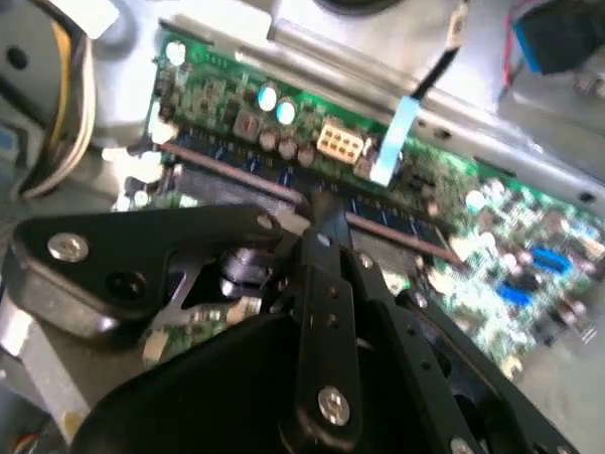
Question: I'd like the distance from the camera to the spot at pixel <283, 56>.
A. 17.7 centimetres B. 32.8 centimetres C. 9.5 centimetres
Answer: A

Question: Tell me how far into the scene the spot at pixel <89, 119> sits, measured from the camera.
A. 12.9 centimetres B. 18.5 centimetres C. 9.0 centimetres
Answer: B

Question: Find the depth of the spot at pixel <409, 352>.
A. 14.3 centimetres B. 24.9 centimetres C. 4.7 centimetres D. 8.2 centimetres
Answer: D

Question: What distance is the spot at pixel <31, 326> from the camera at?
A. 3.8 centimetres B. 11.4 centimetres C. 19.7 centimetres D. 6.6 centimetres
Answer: D

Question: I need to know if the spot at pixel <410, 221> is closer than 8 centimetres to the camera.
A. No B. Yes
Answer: A

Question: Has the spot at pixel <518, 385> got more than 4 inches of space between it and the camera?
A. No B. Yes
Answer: B

